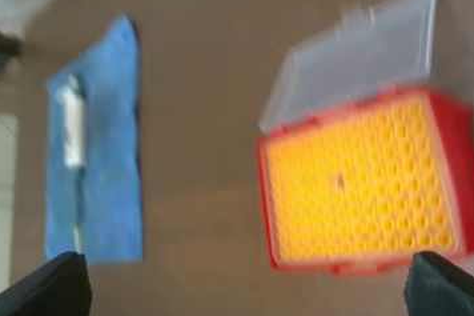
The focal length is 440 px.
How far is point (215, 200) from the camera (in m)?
0.417
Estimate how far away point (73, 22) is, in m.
0.736
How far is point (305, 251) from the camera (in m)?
0.260
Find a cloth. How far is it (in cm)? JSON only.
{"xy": [105, 68], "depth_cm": 61.9}
